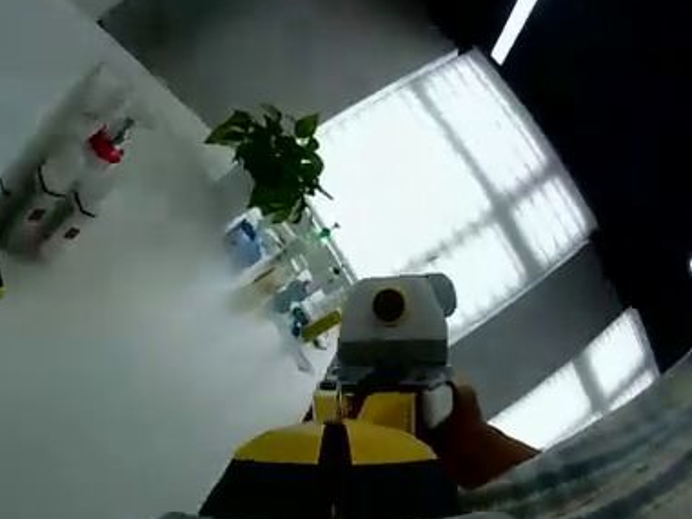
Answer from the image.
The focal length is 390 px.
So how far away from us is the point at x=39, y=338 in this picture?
0.24 meters

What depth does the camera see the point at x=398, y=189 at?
2.54 meters

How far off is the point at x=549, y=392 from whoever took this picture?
2.44 meters

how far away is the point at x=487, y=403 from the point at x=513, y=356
0.38 meters

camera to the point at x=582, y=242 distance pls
2.47 meters

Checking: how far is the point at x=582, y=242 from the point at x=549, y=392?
1.14 meters

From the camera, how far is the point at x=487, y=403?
2.45 meters

